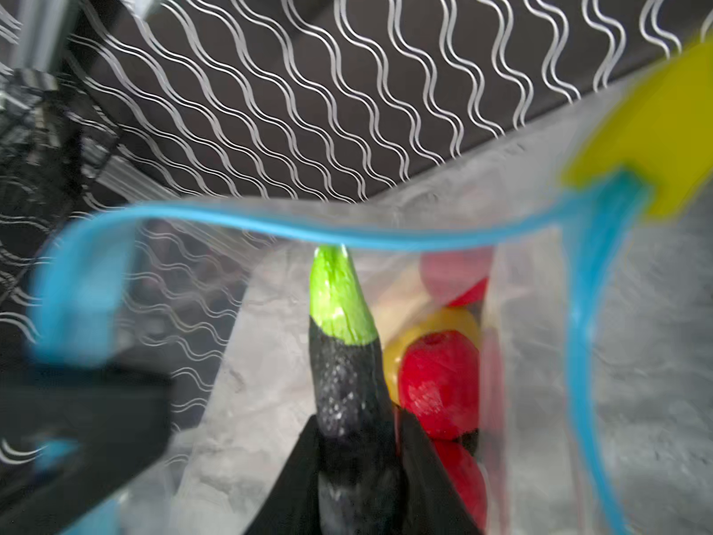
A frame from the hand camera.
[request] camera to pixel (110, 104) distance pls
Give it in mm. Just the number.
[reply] 437
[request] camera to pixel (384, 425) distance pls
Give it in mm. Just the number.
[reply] 76
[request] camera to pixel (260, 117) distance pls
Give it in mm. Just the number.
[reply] 423
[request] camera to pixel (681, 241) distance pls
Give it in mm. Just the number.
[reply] 204
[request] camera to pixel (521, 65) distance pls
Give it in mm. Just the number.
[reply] 317
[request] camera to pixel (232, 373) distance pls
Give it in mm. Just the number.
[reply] 495
